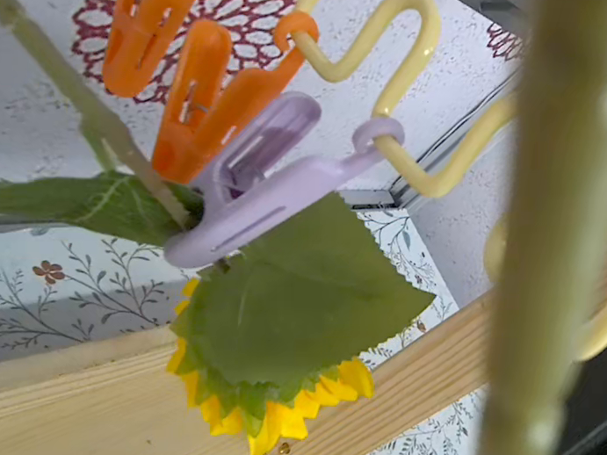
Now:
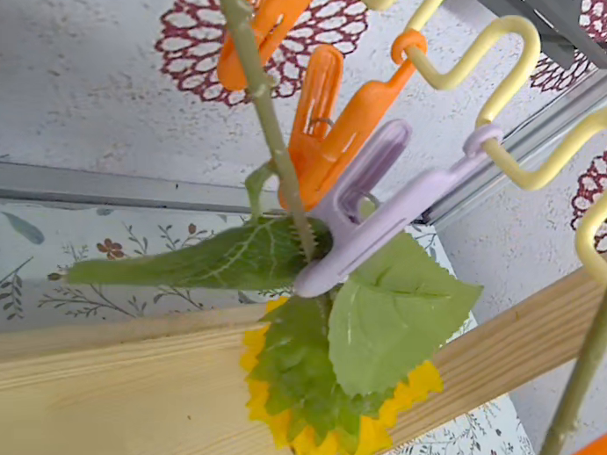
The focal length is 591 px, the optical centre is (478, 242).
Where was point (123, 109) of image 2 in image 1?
[47, 119]
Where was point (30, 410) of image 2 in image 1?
out of view
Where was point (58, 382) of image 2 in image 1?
out of view
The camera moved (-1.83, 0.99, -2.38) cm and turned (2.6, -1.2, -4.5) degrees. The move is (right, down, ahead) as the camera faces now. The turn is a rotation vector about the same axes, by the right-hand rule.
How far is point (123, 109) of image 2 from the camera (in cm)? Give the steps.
In image 1: (47, 119)
Lens distortion: small, but non-square pixels can throw off triangulation
Depth by eye ≈ 46.2 cm
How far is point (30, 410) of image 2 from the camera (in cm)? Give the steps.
In image 1: out of view, so can't triangulate
Depth by eye ≈ 35.3 cm
